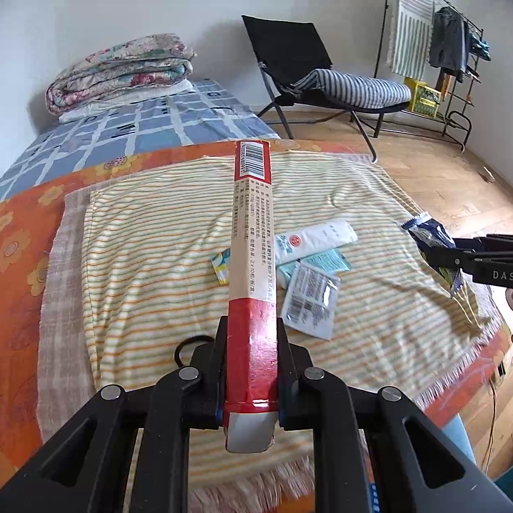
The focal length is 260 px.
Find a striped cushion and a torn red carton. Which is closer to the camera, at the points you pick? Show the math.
Striped cushion: pixel (357, 92), depth ≈ 77.7 cm
Torn red carton: pixel (252, 403), depth ≈ 7.2 cm
Comparison: 7.2 < 77.7
Closer: torn red carton
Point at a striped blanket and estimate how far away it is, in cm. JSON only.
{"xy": [153, 227], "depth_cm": 32.1}
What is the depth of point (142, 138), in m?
0.617
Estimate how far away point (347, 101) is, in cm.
80.7
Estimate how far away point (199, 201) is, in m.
0.363
